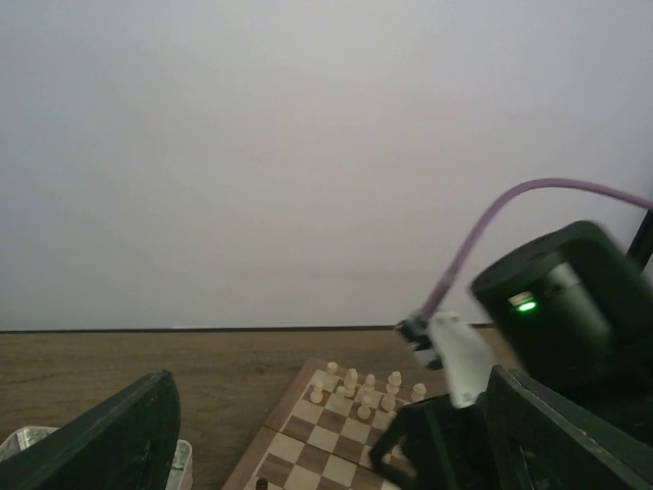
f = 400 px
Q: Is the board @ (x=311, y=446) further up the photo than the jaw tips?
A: no
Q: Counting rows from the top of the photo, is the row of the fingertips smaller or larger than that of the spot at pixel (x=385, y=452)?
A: smaller
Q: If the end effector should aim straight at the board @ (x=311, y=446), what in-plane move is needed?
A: left 0.9 in, down 12.4 in
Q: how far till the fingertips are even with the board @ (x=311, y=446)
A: 9.4 in
